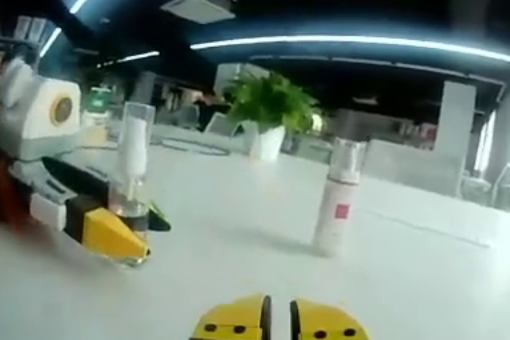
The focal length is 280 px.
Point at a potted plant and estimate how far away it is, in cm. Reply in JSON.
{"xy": [268, 104], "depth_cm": 91.7}
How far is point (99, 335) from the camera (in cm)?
10.4
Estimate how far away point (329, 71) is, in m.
5.081
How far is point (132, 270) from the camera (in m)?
0.179
